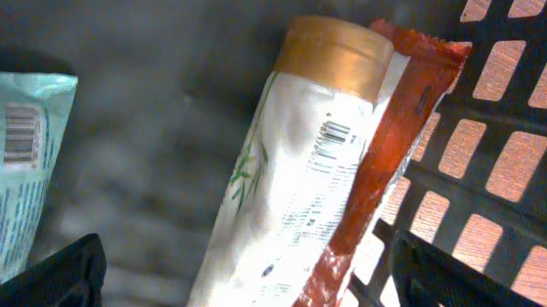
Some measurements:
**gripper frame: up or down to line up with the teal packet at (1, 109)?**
up

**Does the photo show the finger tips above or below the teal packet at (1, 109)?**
below

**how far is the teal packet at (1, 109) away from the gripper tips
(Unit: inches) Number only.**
4.3

